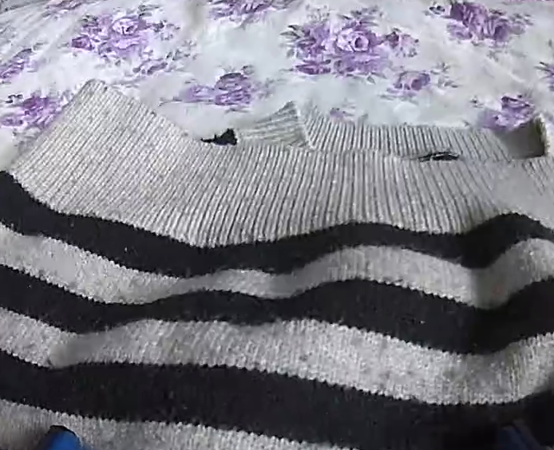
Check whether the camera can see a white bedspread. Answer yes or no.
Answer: Yes
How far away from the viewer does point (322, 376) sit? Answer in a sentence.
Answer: It's 4.0 in away.
